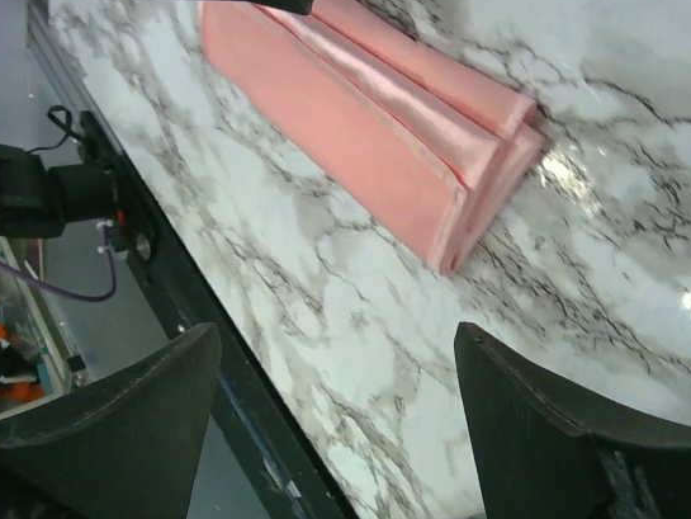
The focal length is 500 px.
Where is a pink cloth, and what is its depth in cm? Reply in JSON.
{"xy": [426, 140], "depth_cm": 23.3}
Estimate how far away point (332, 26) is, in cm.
26.6
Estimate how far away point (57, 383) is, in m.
2.028
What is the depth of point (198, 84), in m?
0.403
